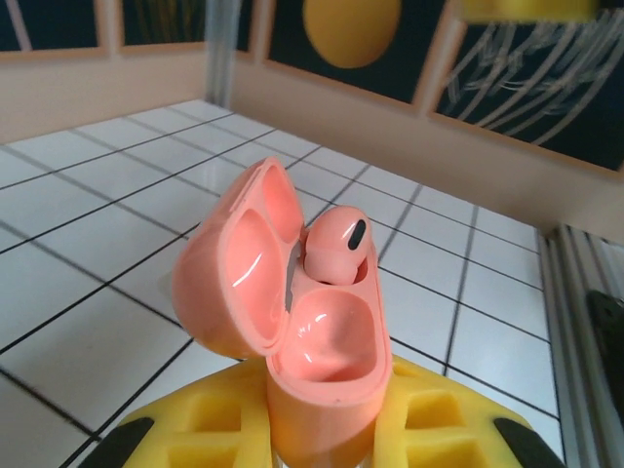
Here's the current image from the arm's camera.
Depth estimate for the surface at (431, 49), please. [cm] Format: JSON -> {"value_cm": 65.1}
Which is farther out, the surface at (280, 229) or the surface at (210, 24)? Format: JSON -> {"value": "surface at (210, 24)"}
Quick one: depth of the surface at (617, 350) (cm)? Format: JSON -> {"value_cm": 40.2}
Give me the depth of the surface at (272, 44). [cm] Format: JSON -> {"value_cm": 76.2}
Who's farther from the camera here, the surface at (249, 290) or the surface at (57, 397)? Format: JSON -> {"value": "surface at (57, 397)"}
